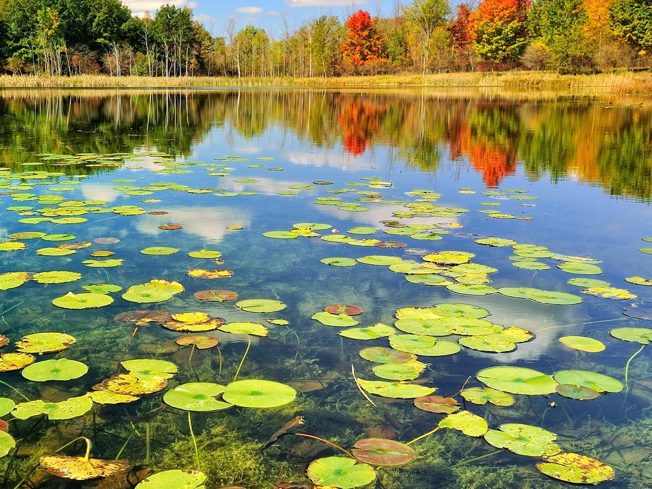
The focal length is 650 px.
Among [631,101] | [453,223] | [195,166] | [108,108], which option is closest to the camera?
[453,223]

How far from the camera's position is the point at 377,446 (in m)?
2.09

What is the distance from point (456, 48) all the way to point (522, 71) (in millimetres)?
13107

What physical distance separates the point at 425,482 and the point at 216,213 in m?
3.86

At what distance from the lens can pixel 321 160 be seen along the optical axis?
377 inches

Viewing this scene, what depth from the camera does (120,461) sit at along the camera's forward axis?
1852mm

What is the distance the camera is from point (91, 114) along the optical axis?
59.3 ft

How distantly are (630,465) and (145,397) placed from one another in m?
1.54

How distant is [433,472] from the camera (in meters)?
2.02

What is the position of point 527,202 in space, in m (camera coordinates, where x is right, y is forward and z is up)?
(1.85, 6.66, 0.40)

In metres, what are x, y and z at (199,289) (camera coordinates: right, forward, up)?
(-0.68, 3.46, -0.24)

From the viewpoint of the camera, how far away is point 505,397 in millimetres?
2481

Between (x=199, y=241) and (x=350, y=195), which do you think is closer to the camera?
(x=199, y=241)

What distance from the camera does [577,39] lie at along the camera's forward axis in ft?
144

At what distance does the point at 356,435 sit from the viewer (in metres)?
2.17

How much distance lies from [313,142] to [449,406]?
9.94 meters

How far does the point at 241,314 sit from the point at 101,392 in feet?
3.46

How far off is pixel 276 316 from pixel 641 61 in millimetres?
43938

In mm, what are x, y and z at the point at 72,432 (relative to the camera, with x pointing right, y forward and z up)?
(-808, 1980, -604)

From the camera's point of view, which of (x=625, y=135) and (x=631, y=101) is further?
(x=631, y=101)

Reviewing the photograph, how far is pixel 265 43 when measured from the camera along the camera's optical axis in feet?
229

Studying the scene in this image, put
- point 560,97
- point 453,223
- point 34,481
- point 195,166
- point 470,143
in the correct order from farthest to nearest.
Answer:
1. point 560,97
2. point 470,143
3. point 195,166
4. point 453,223
5. point 34,481
